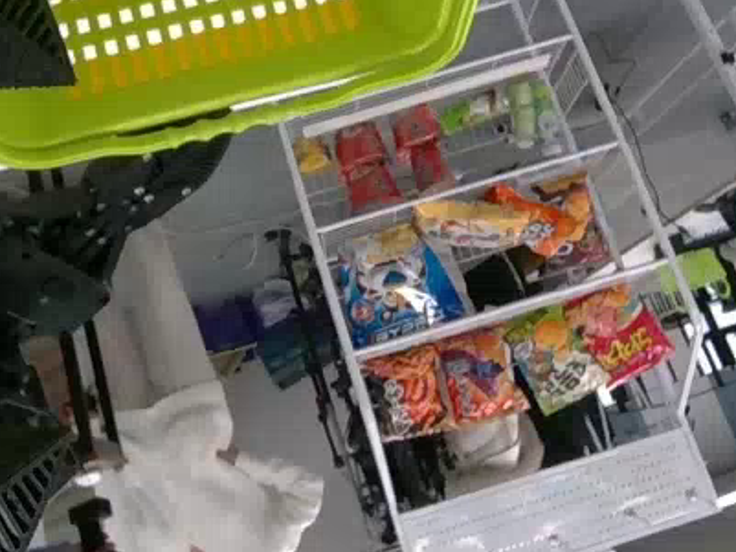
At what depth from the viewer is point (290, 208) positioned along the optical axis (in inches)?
127.22

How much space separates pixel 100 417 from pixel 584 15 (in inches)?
76.73

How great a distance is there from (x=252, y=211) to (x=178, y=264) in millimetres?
561

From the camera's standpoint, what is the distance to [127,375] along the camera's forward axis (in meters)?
2.22

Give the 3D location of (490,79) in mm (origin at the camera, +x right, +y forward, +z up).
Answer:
(289, 1715, 466)

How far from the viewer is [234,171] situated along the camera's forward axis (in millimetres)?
2722

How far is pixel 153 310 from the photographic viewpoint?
227.0 centimetres

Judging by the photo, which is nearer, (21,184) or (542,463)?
(21,184)

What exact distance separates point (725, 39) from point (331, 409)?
2300 mm

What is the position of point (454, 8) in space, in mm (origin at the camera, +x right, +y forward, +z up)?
(44, 367, 137)

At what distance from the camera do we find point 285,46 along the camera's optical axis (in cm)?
40.2

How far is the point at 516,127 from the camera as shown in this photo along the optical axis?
1.79 m

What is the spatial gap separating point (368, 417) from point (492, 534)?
16.96 inches

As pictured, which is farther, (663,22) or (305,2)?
(663,22)

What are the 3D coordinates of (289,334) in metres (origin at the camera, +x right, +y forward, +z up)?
(-0.475, 4.298, -0.348)

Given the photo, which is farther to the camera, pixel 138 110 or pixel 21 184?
pixel 21 184

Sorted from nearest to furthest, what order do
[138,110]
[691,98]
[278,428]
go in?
[138,110], [691,98], [278,428]

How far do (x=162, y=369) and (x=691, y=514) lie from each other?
148.7 cm

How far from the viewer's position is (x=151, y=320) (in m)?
2.26

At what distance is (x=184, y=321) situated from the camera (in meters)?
2.31

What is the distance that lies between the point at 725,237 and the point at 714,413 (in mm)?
7841

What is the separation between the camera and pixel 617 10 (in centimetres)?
235.9

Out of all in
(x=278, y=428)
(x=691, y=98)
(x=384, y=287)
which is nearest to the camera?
(x=384, y=287)
